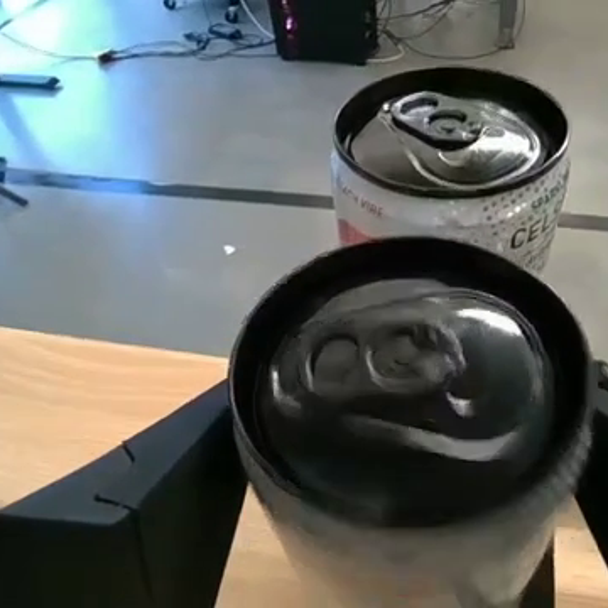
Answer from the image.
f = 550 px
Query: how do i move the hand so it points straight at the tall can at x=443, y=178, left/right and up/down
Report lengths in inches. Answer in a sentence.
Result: In the plane at right angles to the fingers, the tool must move to align with the tall can at x=443, y=178 by 0.2 inches to the right and 1.6 inches up.
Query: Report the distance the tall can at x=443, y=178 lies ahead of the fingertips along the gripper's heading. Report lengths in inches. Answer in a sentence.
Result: Only counting the approach direction, the tall can at x=443, y=178 is forward of the fingertip plane by 0.6 inches.
